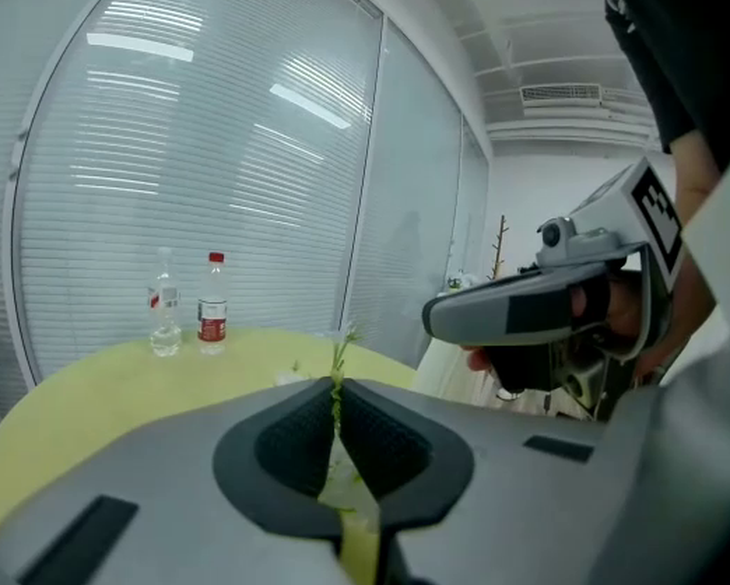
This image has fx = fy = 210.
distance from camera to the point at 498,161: 234.5 centimeters
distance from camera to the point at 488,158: 219.2 centimeters
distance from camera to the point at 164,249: 30.0 centimeters
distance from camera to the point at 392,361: 58.7 centimeters
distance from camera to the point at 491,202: 245.0 centimeters
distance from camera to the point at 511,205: 233.3 centimeters
